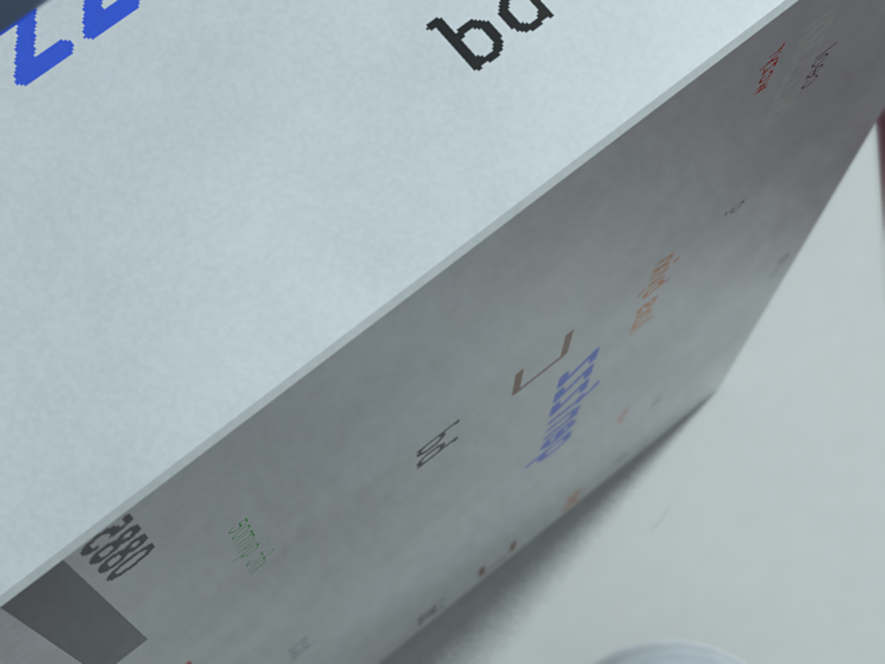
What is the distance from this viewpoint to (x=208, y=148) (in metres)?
0.208

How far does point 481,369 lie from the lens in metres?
0.261

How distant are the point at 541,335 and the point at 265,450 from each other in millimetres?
68

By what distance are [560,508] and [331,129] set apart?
267 mm

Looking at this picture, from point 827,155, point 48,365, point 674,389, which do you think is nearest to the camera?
point 48,365

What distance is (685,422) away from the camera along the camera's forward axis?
48.5 centimetres

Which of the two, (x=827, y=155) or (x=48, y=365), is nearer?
(x=48, y=365)

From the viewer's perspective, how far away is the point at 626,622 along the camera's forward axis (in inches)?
18.47

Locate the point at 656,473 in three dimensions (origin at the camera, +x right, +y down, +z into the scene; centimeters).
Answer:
(5.7, 3.8, 48.1)

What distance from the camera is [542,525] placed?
465 mm

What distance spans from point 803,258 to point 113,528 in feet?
1.098

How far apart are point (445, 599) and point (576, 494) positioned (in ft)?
0.143

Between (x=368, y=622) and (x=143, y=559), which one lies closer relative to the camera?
(x=143, y=559)

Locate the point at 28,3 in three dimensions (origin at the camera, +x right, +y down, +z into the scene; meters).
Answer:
(-0.114, -0.090, 0.493)

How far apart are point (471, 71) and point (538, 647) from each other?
0.920 ft

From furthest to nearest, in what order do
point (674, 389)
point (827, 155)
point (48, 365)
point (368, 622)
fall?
point (674, 389)
point (368, 622)
point (827, 155)
point (48, 365)

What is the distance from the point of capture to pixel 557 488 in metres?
0.428

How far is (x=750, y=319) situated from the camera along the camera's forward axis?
41.8 centimetres

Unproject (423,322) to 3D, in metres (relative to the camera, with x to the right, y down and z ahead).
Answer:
(-0.002, -0.001, 0.217)

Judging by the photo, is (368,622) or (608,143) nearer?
(608,143)

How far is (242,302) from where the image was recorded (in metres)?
0.202

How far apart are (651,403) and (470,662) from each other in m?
0.094

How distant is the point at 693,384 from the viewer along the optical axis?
0.443m
